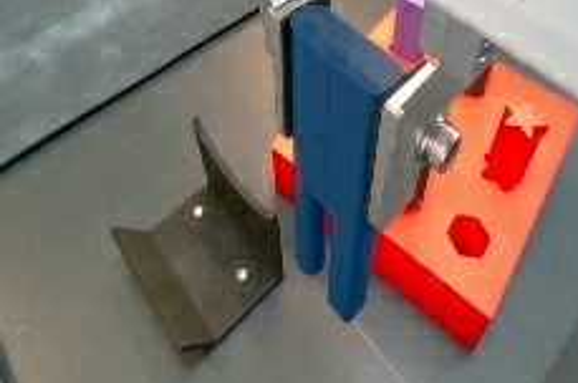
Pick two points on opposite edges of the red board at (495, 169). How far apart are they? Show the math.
Actual span ≈ 23.4 cm
Edges: (419, 307), (542, 87)
Span in pixels = √((542 - 419)² + (307 - 87)²) = 252 px
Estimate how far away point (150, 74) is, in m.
0.503
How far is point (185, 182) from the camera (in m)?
0.431
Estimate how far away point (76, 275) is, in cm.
38.1
